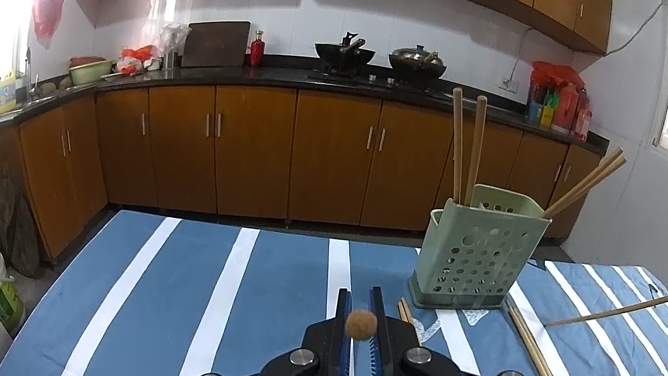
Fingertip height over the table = 15.9cm
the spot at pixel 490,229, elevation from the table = 12.2cm
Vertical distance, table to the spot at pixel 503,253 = 9.1cm
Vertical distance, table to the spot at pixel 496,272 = 6.3cm
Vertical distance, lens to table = 25.3cm
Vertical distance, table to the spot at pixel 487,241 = 10.6cm
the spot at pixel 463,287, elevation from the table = 3.5cm
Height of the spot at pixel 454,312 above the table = 0.0cm
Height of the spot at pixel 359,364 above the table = 0.0cm
